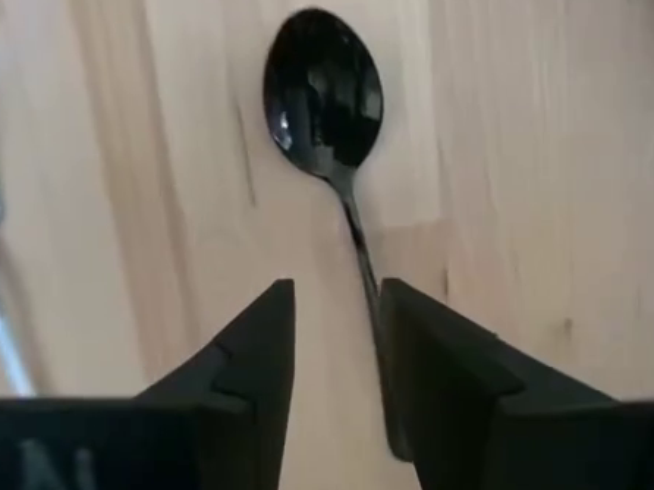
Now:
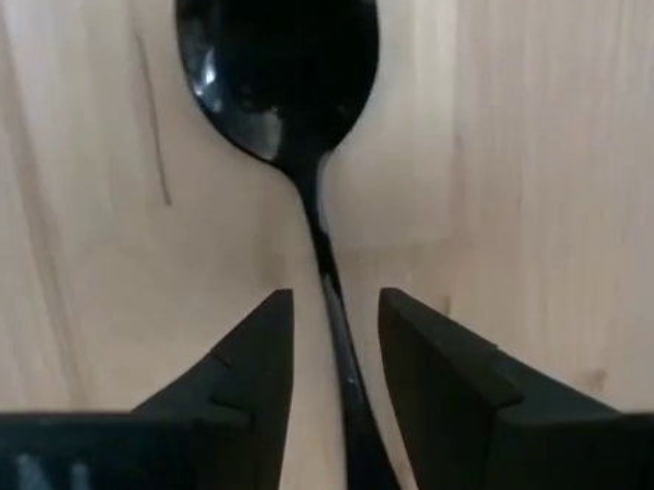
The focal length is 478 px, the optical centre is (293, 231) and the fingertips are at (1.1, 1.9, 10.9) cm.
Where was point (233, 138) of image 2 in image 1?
[295, 162]
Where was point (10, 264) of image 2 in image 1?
[155, 251]
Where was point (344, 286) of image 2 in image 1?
[371, 260]
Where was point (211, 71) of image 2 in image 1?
[284, 122]
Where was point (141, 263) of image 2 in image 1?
[237, 247]
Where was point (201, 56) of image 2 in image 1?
[279, 115]
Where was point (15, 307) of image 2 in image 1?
[157, 283]
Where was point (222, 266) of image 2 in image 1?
[289, 246]
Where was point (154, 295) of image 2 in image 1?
[245, 269]
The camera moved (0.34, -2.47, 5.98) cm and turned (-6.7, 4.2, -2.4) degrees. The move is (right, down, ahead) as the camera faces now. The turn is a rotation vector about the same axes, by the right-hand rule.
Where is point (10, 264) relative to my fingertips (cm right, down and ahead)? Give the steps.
Same point in image 1: (155, 251)
Lens distortion: small
Without the rotation = (155, 251) rotated by (6.7, -4.2, 2.4) degrees = (116, 188)
Disparity in x = 116 - 10 = 106 px
Pixels from centre = 116 - 293 = -177 px
Depth = (focal length * move right - pixels from centre * move ahead) / disparity = (478 * 0.34 - (-177) * 5.98) / 106 = (162.52 - (-1058.46)) / 106 = 1220.98 / 106 = 11.5 cm
Right of the camera = (x - centre x) * depth / focal length = (10 - 293) * 11.5 / 478 = -6.8 cm
Down from the camera = (y - centre y) * depth / focal length = (264 - 231) * 11.5 / 478 = 0.8 cm
Offset = (right, down, depth) - fingertips = (-6.8, 0.8, 11.5) - (1.1, 1.9, 10.9) = (-7.9, -1.1, 0.6) cm
Between the fingers? no
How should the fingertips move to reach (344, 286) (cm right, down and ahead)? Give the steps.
Same point in image 1: (371, 260)
Lens distortion: small
Without the rotation = (371, 260) rotated by (6.7, -4.2, 2.4) degrees = (335, 207)
Disparity in y = 207 - 286 = -79 px
Pixels from centre = 207 - 231 = -24 px
Depth = (focal length * move down - pixels from centre * move ahead) / disparity = (478 * (-2.47) - (-24) * 5.98) / (-79) = (-1180.66 - (-143.52)) / (-79) = -1037.14 / (-79) = 13.1 cm
Right of the camera = (x - centre x) * depth / focal length = (344 - 293) * 13.1 / 478 = 1.4 cm
Down from the camera = (y - centre y) * depth / focal length = (286 - 231) * 13.1 / 478 = 1.5 cm
Offset = (right, down, depth) - fingertips = (1.4, 1.5, 13.1) - (1.1, 1.9, 10.9) = (0.3, -0.4, 2.2) cm
Between the fingers? no
